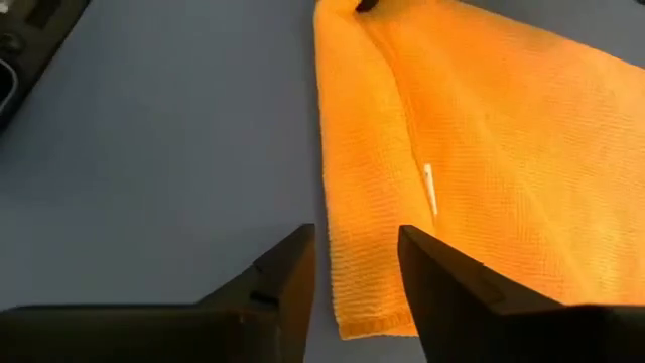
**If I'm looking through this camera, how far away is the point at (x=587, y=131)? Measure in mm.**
177 mm

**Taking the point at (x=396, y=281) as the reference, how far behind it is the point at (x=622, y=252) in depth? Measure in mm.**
37 mm

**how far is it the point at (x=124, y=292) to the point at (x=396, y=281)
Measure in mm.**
102 mm

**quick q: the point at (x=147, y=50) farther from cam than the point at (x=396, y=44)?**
no

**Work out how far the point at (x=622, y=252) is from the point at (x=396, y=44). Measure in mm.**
158 mm

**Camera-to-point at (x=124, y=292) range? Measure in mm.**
118 mm

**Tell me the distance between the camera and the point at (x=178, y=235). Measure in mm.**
126 mm

